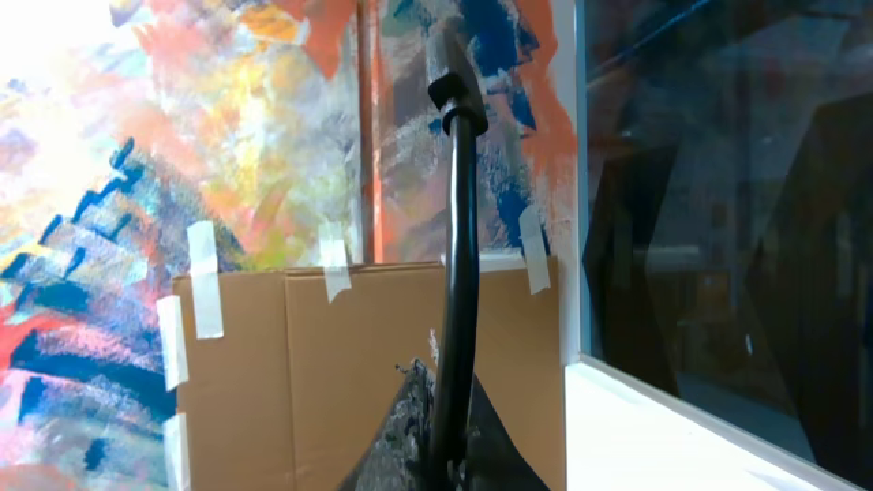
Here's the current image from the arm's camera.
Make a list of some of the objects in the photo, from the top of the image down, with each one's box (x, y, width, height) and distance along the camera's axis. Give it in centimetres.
1. colorful abstract painting: [0, 0, 361, 490], 83.9 cm
2. colorful abstract painting: [368, 0, 209, 262], 100.2 cm
3. glass window: [584, 0, 289, 487], 64.2 cm
4. brown cardboard sheet: [175, 265, 390, 226], 90.8 cm

